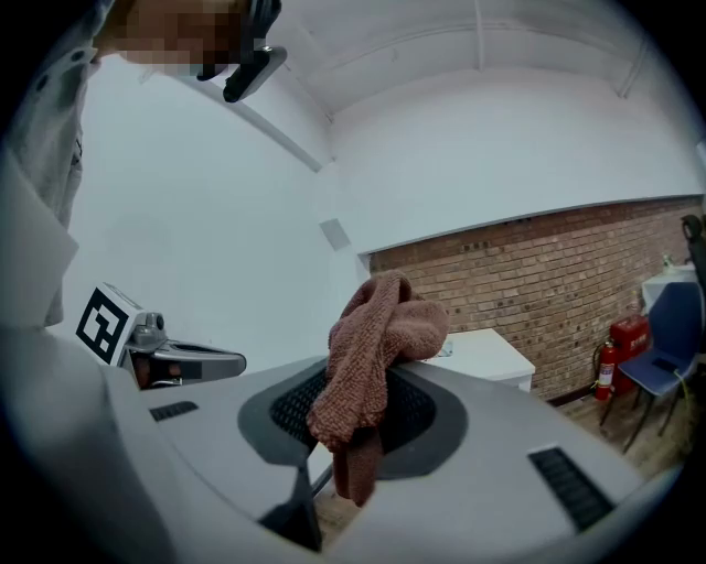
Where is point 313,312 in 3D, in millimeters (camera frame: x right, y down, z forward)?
(-236, 215, 964)

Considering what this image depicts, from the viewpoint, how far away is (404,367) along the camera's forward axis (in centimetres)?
8.0

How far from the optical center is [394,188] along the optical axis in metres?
1.16

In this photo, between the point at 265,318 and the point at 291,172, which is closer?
the point at 265,318

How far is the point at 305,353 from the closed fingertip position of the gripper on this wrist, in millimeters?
848

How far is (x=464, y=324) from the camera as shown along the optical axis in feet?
3.31

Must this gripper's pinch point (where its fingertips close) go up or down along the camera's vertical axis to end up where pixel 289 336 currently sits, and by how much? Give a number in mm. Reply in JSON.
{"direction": "down", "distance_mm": 248}

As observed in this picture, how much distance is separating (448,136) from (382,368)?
1628mm

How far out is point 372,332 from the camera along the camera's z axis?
0.259 ft

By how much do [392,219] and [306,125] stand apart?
1.17 metres

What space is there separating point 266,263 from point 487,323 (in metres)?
1.40

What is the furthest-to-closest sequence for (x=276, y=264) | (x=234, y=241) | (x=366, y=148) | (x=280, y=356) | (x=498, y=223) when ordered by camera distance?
(x=366, y=148), (x=498, y=223), (x=276, y=264), (x=280, y=356), (x=234, y=241)

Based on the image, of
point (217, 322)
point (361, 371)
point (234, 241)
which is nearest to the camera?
point (361, 371)

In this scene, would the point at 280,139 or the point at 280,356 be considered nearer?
the point at 280,356

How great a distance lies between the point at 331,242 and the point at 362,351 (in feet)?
4.08

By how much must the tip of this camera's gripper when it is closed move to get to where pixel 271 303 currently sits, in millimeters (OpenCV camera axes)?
(-378, 76, 629)

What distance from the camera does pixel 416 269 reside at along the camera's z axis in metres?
1.21

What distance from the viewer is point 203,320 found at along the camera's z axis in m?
0.46

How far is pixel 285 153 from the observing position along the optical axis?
99.2 cm

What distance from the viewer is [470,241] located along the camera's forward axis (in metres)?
1.03

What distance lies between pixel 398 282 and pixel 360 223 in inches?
49.38

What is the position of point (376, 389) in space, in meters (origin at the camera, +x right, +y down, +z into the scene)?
(0.011, 0.056, 0.072)

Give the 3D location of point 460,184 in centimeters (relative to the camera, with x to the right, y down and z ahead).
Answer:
(72.9, -62.7, 94.0)

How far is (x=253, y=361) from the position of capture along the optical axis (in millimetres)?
578

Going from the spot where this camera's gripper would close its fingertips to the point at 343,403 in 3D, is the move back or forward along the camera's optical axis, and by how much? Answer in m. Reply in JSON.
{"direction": "back", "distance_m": 0.043}

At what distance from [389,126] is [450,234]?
3.753 feet

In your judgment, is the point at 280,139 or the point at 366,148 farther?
the point at 366,148
